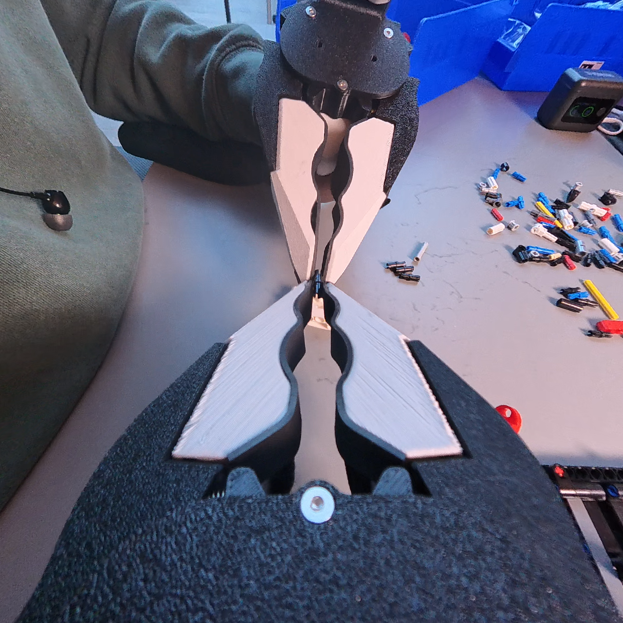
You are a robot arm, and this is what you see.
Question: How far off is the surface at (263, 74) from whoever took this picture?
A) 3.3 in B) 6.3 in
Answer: B

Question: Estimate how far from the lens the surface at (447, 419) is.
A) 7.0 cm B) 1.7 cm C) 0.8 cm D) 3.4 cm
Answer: A

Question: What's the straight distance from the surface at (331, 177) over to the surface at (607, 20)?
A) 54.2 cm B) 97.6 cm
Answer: A

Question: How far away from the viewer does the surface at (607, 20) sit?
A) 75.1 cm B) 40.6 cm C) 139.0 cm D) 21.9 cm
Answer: B

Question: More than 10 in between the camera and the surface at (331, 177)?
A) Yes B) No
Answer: B

